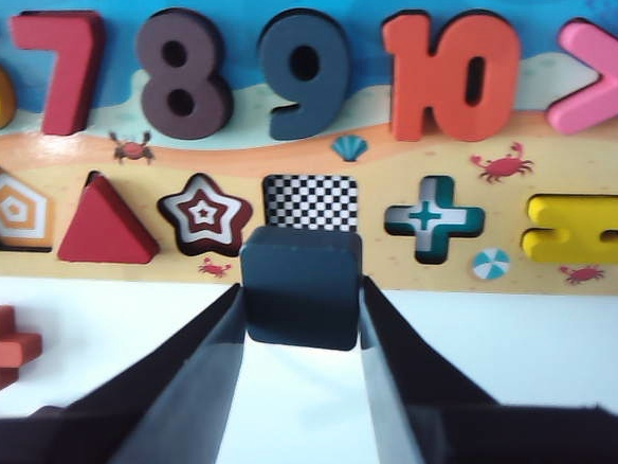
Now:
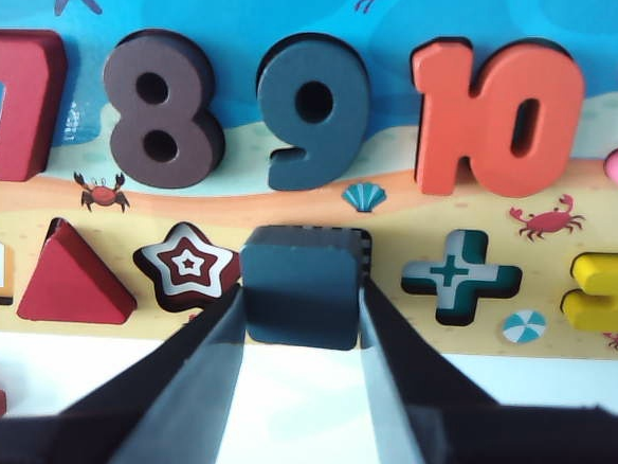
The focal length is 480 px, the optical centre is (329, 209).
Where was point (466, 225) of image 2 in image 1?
[435, 171]
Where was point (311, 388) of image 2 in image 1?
hidden
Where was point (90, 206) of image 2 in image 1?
[121, 159]
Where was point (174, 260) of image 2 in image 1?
[191, 210]
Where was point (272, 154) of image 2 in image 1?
[272, 110]
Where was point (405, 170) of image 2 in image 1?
[382, 122]
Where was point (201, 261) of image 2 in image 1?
[214, 210]
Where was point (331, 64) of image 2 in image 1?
[317, 31]
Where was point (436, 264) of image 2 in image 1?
[413, 209]
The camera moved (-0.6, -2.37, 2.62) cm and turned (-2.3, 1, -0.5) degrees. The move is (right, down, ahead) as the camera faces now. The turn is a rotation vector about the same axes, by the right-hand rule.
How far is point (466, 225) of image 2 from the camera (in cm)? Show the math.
In image 1: (435, 171)
Lens distortion: small
Without the rotation = (435, 171) rotated by (2.3, -1, 0.5) degrees = (427, 153)
Shift in y = 153 - 225 = -72 px
Pixels from centre = 153 - 209 = -56 px
Depth = (focal length · move down - pixels from centre · move ahead) / shift = (480 · (-2.37) - (-56) · 2.62) / (-72) = (-1137.6 - (-146.72)) / (-72) = -990.88 / (-72) = 13.8 cm
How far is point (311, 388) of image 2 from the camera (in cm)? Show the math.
In image 1: hidden, so can't triangulate
Estimated depth ≈ 17.4 cm
